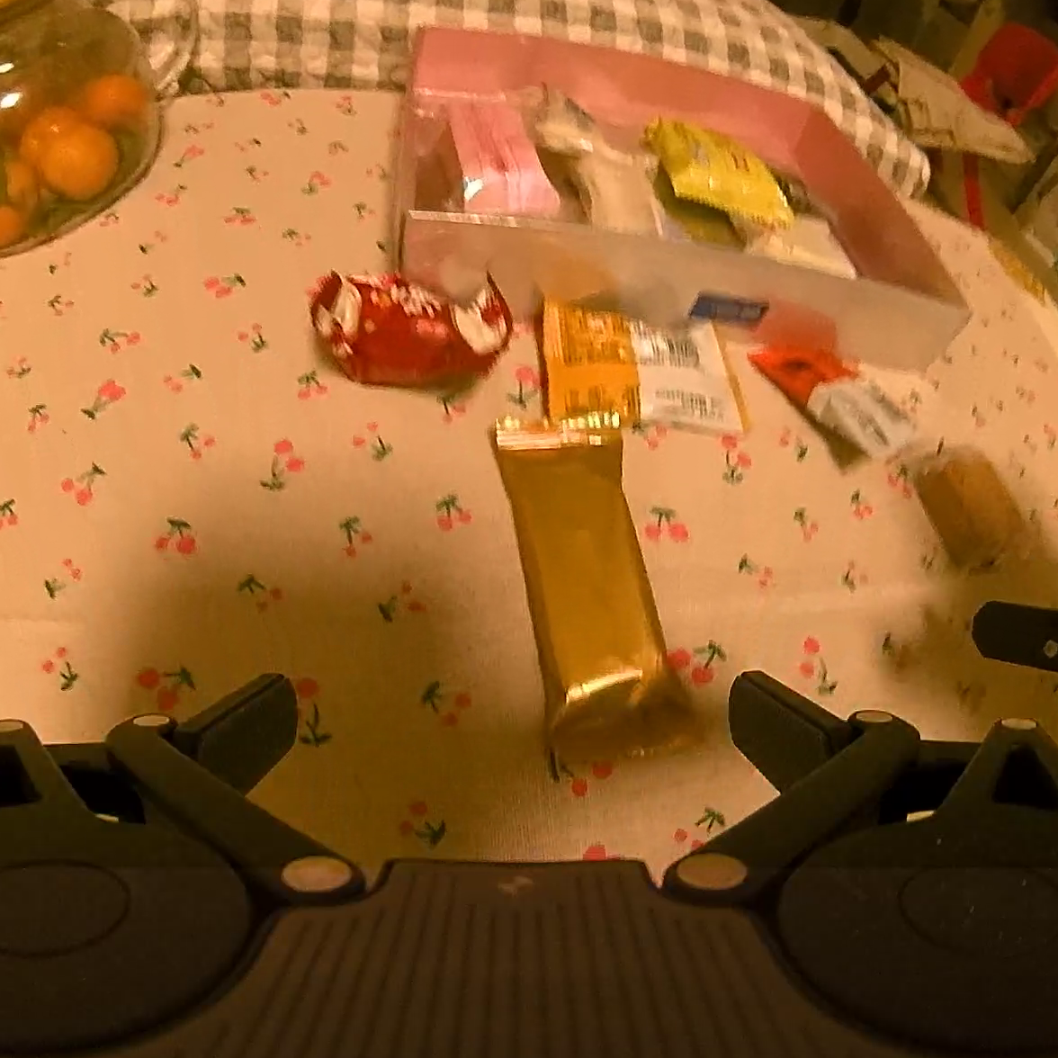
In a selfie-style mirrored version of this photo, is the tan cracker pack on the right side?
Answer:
no
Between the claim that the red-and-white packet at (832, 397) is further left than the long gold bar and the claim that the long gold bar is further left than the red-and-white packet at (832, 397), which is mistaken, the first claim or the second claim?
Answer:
the first claim
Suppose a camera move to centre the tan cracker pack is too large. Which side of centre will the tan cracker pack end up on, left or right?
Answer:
left
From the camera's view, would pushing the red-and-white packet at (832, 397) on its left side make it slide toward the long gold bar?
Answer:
no
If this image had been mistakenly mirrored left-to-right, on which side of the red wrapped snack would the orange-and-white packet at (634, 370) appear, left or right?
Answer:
left
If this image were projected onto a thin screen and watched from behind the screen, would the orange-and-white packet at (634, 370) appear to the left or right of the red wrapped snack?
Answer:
left
